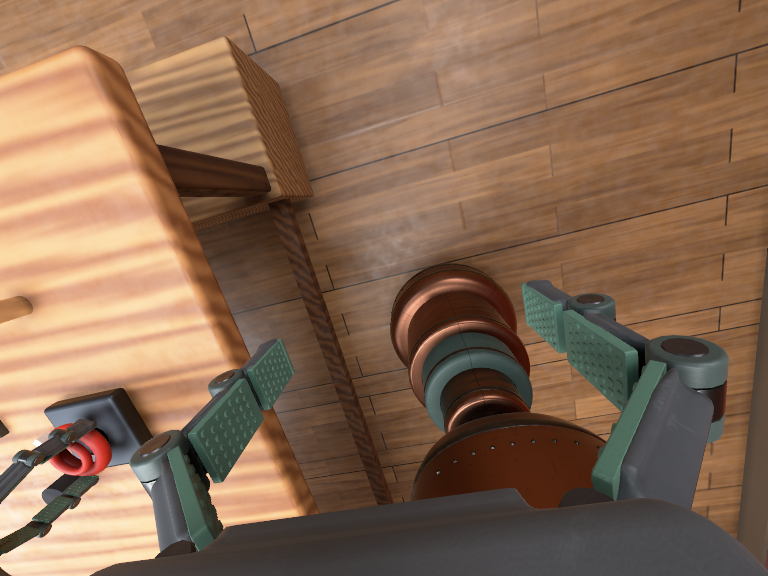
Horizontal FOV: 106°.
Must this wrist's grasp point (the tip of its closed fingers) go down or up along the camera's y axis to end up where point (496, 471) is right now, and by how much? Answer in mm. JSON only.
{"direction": "down", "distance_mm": 223}

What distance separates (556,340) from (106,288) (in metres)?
0.59

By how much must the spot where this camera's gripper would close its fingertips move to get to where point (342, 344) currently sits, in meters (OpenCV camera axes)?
(-0.214, 0.254, 1.272)

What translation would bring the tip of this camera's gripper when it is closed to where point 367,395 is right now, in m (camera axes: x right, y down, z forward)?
(-0.095, 0.535, 1.353)

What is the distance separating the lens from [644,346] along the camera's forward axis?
3.50 inches

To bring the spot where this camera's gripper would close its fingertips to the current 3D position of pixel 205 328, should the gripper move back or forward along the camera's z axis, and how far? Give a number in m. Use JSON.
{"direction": "forward", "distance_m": 0.285}

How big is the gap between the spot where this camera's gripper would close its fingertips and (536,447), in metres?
0.38

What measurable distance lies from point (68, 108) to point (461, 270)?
1059mm

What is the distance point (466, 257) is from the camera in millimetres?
1275

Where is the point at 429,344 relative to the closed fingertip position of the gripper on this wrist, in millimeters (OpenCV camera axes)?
(130, 148, 725)

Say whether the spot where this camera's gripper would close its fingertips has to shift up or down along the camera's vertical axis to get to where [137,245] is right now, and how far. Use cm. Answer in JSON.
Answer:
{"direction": "up", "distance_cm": 8.6}

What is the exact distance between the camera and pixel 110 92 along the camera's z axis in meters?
0.37

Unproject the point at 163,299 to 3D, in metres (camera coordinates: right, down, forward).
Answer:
(-0.334, 0.017, 0.443)

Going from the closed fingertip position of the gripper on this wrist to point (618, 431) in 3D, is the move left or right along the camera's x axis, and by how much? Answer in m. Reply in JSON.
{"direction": "right", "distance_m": 0.041}

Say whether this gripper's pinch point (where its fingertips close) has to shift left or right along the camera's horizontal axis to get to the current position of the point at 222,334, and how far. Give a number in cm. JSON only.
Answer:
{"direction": "left", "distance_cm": 26.7}

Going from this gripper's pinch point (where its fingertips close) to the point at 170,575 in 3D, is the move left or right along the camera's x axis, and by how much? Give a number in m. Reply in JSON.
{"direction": "left", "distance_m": 0.039}

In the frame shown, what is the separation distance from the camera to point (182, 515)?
7.2 centimetres

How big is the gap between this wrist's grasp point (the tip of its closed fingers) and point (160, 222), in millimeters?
419

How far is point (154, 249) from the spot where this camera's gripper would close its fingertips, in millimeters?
429

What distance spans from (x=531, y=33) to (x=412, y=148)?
0.55m
